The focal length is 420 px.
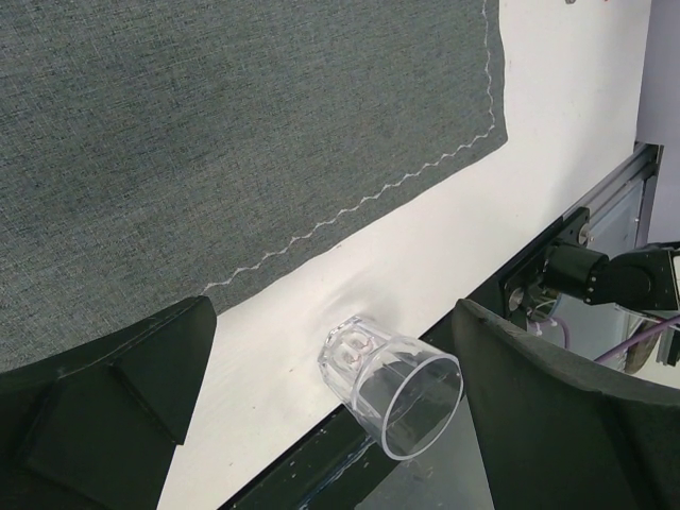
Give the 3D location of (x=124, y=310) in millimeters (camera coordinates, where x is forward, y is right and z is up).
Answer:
(234, -125, -29)

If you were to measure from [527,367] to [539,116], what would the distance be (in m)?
0.42

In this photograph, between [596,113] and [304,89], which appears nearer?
[304,89]

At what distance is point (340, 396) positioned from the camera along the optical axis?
32.6 cm

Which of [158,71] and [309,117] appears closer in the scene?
[158,71]

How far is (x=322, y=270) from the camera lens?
314mm

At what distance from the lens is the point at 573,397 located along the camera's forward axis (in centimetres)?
7.0

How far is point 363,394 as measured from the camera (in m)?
0.29

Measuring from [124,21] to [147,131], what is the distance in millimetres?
50

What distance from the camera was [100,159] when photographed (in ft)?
0.68

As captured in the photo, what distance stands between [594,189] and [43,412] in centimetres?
64.9

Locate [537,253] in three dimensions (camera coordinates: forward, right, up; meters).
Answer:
(0.505, 0.235, 0.007)

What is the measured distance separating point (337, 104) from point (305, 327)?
164 mm

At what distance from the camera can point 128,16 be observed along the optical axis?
19.5 cm

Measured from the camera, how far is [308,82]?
0.26m

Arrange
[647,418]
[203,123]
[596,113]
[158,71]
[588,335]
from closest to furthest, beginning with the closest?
[647,418], [158,71], [203,123], [596,113], [588,335]

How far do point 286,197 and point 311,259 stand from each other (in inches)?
2.08

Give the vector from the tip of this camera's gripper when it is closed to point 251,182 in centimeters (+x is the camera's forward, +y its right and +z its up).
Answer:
(10.9, -5.3, 6.4)

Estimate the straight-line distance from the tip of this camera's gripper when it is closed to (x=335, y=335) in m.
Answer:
0.19

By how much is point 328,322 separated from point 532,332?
371mm

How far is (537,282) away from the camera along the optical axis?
20.64 inches

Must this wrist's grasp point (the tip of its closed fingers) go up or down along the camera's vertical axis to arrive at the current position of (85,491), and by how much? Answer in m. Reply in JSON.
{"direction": "down", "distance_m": 0.030}

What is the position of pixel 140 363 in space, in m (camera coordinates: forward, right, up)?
(0.099, -0.049, -0.025)

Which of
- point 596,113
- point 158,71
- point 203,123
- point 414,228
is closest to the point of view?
point 158,71

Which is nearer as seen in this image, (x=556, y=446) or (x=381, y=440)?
(x=556, y=446)

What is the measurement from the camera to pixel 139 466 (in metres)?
0.10

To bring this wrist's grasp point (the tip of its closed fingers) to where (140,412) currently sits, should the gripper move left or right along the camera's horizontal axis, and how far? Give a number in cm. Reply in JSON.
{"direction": "left", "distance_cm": 4.4}
